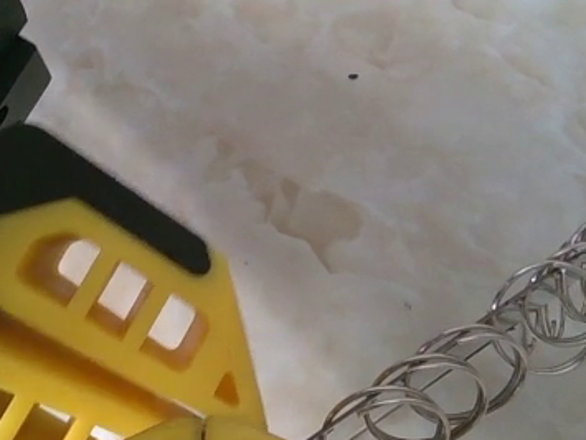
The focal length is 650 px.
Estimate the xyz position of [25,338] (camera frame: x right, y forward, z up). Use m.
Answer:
(-0.042, 0.097, -0.019)

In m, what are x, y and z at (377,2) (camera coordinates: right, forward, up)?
(0.038, 0.304, 0.100)

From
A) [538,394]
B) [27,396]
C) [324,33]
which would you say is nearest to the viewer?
[27,396]

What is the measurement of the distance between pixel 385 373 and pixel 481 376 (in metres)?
0.032

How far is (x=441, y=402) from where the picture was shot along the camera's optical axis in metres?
0.231

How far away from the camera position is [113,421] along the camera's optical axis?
103mm

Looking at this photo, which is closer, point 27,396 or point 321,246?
point 27,396

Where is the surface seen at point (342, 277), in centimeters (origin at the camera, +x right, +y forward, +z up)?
(1.8, 25.4, -2.2)

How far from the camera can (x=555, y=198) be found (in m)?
0.253

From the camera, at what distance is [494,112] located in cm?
27.1

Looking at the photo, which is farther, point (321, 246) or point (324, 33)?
point (324, 33)

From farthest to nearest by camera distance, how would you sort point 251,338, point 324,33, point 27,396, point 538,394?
point 324,33 > point 251,338 > point 538,394 > point 27,396

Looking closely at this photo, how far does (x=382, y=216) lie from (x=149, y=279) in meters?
0.169

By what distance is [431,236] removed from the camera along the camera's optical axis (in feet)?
0.837

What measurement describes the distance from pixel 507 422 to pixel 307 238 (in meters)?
0.095

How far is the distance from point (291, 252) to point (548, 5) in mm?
152

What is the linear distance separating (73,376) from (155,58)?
0.793 feet

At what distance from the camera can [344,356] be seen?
24.2 cm

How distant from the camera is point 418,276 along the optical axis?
0.819ft

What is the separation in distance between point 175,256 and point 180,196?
17.9 cm

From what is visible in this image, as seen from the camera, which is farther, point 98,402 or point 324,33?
point 324,33

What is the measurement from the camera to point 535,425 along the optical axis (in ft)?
0.734

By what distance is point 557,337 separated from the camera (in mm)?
233
